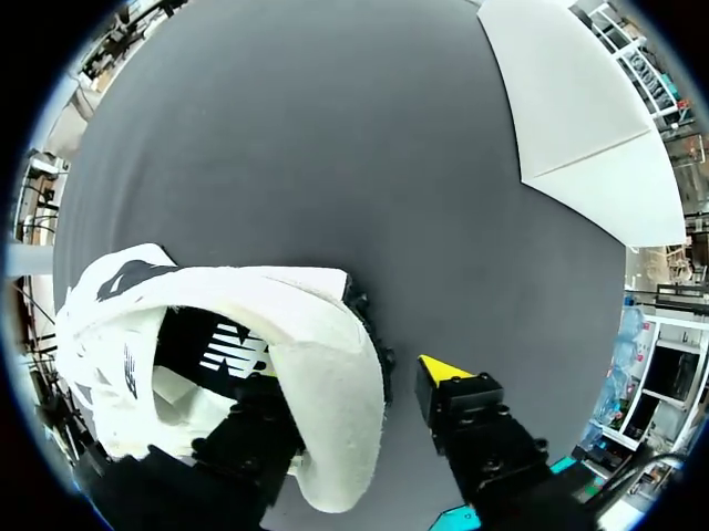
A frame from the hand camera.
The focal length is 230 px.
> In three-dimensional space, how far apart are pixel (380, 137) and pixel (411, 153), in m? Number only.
0.026
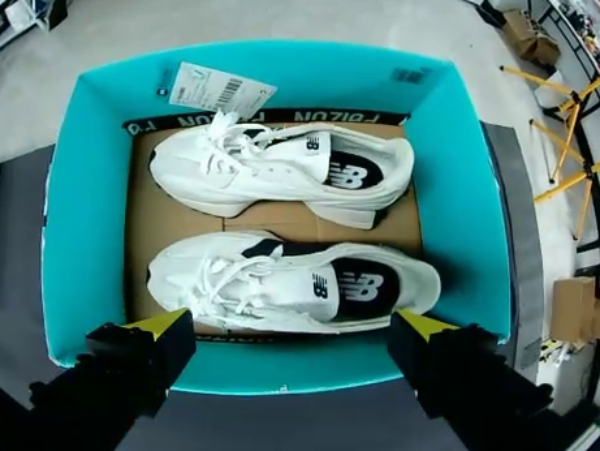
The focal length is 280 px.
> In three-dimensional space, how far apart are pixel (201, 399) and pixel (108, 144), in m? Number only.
0.341
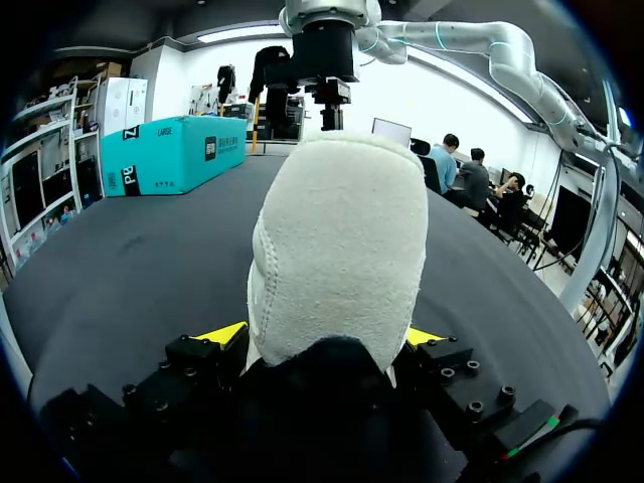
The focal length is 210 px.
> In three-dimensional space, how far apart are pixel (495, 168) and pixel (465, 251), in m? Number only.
4.411
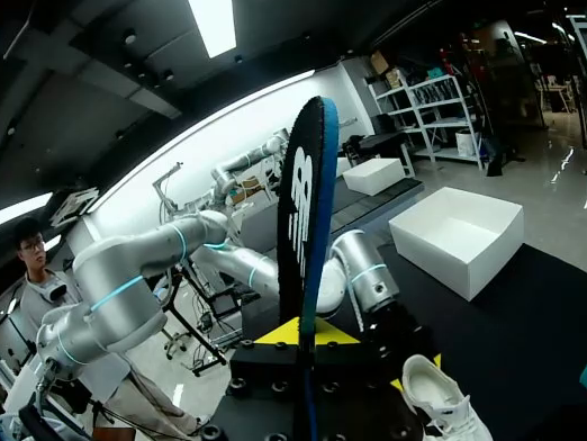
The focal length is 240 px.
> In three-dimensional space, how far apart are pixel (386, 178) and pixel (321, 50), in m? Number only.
4.360
